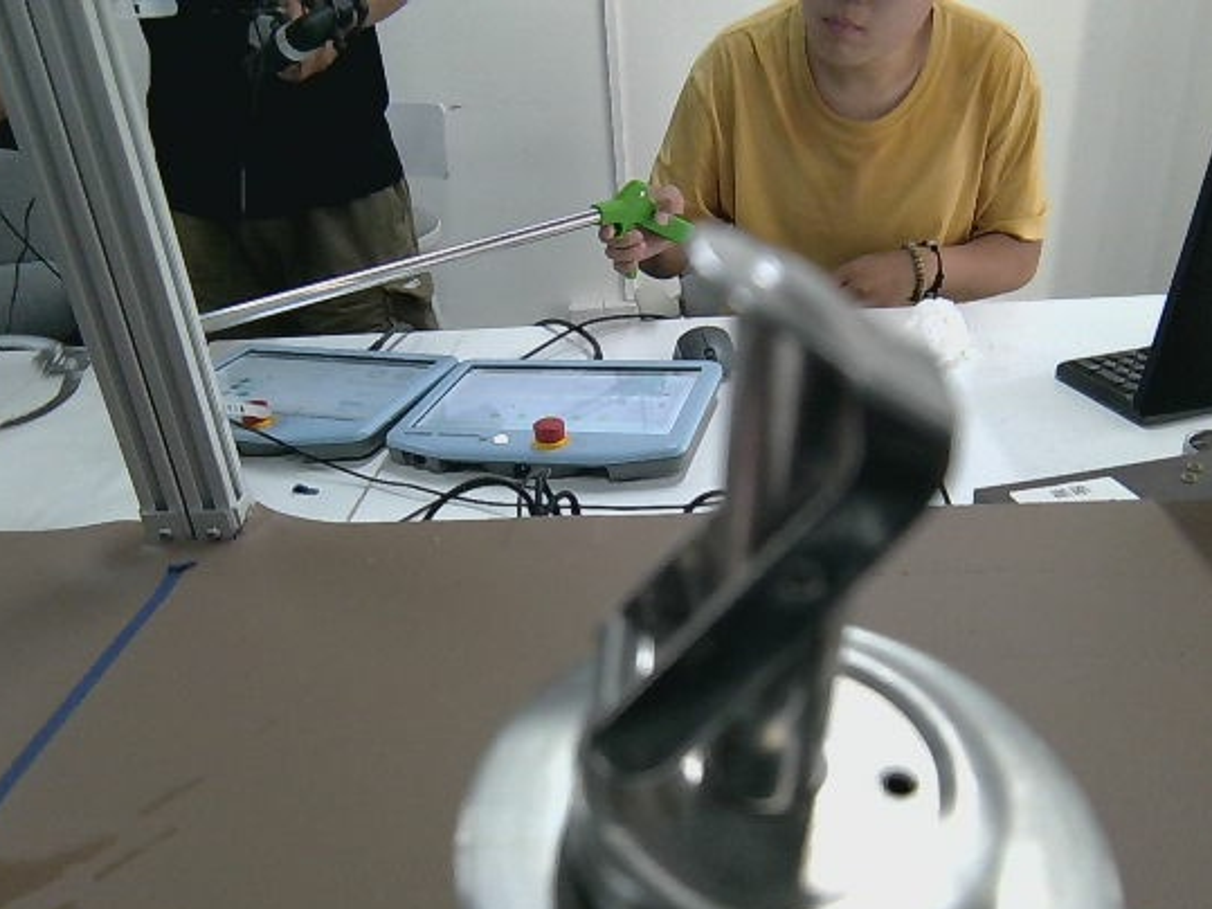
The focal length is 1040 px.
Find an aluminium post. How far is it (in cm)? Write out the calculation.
Position in the image: (115, 268)
Edges: (67, 281), (177, 244)
Apparent span = √((177 - 67)² + (281 - 244)²) = 116 px
Actual span ≈ 6.7 cm
Distance from the camera = focal length · actual span / apparent span = 1040 · 6.7 / 116 = 60.1 cm
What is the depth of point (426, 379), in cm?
111.4
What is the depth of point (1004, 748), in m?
0.177
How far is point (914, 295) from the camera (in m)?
1.283
